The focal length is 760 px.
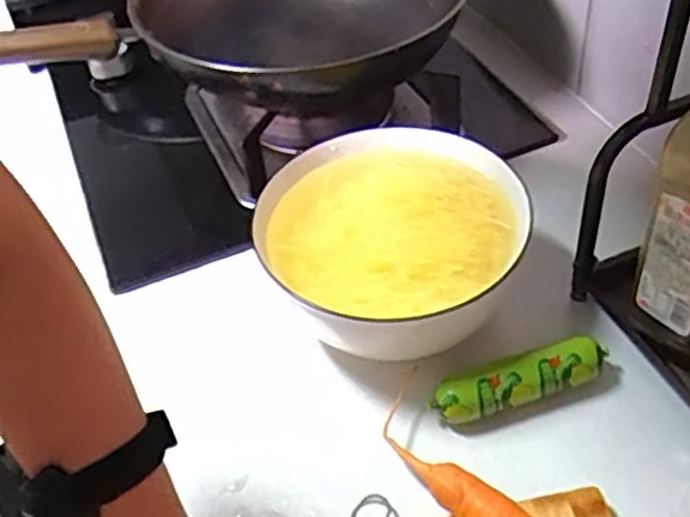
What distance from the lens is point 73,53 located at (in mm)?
644

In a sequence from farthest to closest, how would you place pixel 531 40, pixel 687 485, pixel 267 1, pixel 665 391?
pixel 531 40 → pixel 267 1 → pixel 665 391 → pixel 687 485

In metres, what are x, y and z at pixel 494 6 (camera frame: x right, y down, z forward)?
(0.176, -0.298, 0.885)

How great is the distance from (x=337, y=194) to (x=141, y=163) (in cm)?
148.8

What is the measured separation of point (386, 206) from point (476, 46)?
0.339 meters

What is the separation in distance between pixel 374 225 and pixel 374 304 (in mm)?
79

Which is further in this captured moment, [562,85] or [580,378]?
[562,85]

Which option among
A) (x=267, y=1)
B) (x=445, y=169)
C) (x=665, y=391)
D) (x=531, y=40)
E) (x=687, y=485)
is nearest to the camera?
(x=687, y=485)

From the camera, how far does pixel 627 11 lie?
688mm

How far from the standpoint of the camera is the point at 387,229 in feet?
1.883

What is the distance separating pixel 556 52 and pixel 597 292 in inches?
13.68

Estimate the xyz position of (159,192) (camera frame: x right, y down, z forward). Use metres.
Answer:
(-0.477, -0.173, 2.002)

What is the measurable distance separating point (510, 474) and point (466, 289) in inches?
5.01

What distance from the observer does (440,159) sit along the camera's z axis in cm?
61.5

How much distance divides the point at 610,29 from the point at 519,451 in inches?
17.15

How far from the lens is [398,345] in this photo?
1.757 ft

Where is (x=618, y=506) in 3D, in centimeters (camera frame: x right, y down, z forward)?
(17.4, 15.8, 48.0)

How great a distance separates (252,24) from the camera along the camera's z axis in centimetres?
77.0

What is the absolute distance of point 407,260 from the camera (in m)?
0.550

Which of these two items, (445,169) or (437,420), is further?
(445,169)

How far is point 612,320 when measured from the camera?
0.581 metres

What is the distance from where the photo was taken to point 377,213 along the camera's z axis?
1.924 ft

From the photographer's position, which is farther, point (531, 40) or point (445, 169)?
point (531, 40)
